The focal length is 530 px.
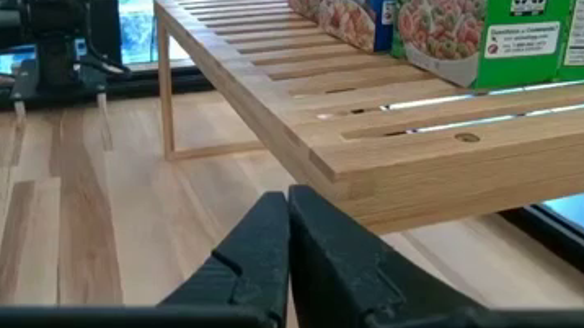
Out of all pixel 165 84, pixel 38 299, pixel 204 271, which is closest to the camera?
pixel 204 271

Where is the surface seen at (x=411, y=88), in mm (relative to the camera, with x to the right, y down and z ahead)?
(53, -34, 241)

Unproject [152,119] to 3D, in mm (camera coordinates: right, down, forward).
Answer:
(-177, -56, 654)

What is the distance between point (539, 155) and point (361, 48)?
13.5cm

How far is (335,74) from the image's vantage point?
265 millimetres

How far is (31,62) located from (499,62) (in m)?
0.722

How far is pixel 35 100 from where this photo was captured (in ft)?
2.196

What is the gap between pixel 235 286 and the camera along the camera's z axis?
0.065 meters

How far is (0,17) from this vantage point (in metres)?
0.944

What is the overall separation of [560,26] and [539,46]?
0.039 feet

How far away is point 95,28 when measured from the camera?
1056 millimetres

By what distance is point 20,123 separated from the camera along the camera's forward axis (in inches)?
24.96

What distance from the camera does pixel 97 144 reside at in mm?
583

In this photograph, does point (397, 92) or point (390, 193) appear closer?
point (390, 193)

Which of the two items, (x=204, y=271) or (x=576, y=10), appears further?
(x=576, y=10)

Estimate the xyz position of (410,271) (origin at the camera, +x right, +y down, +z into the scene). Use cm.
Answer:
(1.5, 1.4, 7.2)

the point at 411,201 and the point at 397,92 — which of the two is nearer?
the point at 411,201

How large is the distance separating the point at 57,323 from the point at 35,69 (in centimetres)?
79.8

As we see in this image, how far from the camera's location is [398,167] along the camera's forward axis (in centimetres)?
17.5

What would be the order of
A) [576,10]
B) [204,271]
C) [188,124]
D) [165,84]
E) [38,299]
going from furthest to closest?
1. [188,124]
2. [165,84]
3. [38,299]
4. [576,10]
5. [204,271]

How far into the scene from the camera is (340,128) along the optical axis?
0.656 ft

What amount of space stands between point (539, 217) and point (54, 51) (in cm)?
58.8

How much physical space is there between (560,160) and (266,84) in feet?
0.412
